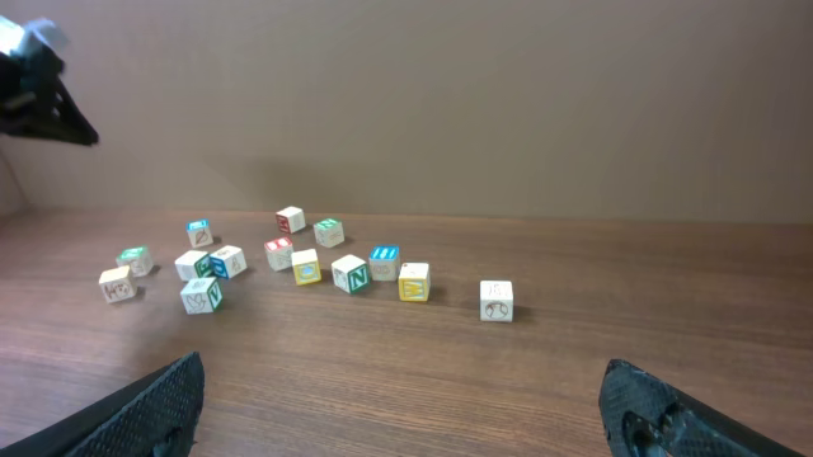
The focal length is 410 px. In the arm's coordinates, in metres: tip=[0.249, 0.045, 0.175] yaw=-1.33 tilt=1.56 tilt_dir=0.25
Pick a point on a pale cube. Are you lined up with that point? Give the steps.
Pale cube: at (496, 290)
Going straight down, the gripper lands: below the image
Gap right in the image: about 0.075 m
Gap up in the image: about 0.265 m
Image right, in the arm's axes = (cos(yaw), sin(yaw)) = (cos(-1.33), sin(-1.33)) = (0.238, -0.971)
Image up, in the arm's axes = (-sin(yaw), cos(yaw)) = (0.971, 0.238)
Move = gap right * image right + gap up * image up = 0.075 * (0.238, -0.971) + 0.265 * (0.971, 0.238) = (0.275, -0.010) m
Target = tip + move = (0.249, 0.045) + (0.275, -0.010) = (0.524, 0.035) m
Distance to move = sqrt(0.275^2 + (-0.010)^2) = 0.275 m
Lined up (within 0.02 m)? 0.275 >= 0.02, so no
